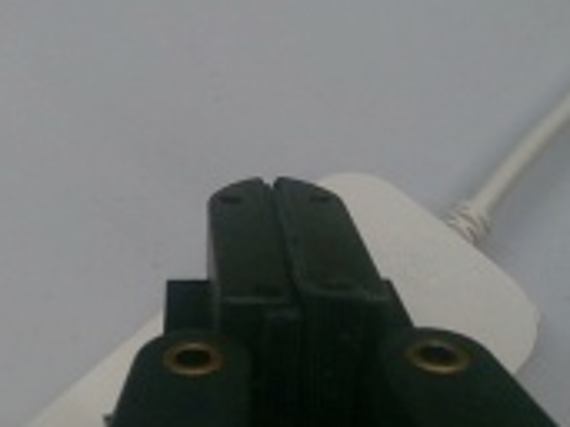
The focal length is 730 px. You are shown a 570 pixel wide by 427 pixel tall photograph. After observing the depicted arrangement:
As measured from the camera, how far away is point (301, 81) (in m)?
0.255

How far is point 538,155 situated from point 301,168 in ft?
0.250

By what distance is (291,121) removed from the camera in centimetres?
24.6

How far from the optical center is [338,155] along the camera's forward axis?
240 mm

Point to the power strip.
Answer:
(468,278)

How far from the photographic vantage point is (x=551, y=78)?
0.866 ft

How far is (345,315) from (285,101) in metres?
0.178

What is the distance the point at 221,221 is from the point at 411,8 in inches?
8.12

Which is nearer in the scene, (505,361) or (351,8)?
(505,361)

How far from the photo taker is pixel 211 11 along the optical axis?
0.271 metres

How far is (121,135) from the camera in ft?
0.780

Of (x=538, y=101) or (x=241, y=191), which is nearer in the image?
(x=241, y=191)

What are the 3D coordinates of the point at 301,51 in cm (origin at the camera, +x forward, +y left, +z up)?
(26.3, -0.5, 5.8)

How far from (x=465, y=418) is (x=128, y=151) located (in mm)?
186

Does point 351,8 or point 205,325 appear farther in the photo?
point 351,8

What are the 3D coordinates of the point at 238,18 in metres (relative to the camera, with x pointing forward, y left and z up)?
(0.269, 0.018, 0.073)

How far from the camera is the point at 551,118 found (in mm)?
240

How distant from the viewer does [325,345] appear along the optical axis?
0.079m
